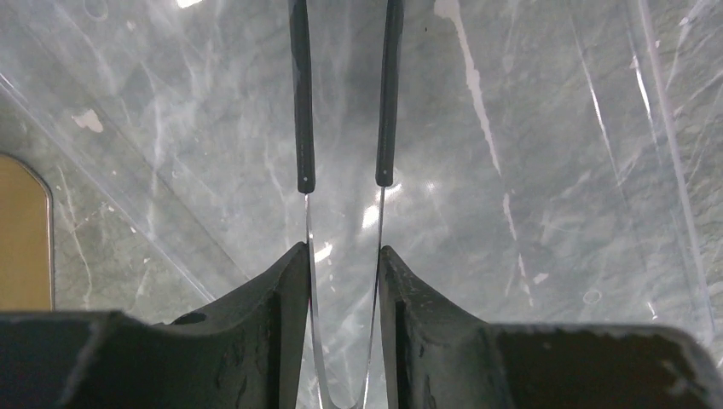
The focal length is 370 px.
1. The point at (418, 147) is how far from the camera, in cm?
18.5 centimeters
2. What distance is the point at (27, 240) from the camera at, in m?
0.206 meters
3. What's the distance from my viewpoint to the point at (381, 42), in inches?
6.4 inches
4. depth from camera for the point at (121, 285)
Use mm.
225 millimeters
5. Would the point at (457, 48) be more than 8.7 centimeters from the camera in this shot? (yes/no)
yes
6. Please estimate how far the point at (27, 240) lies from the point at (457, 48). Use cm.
25.2 centimeters
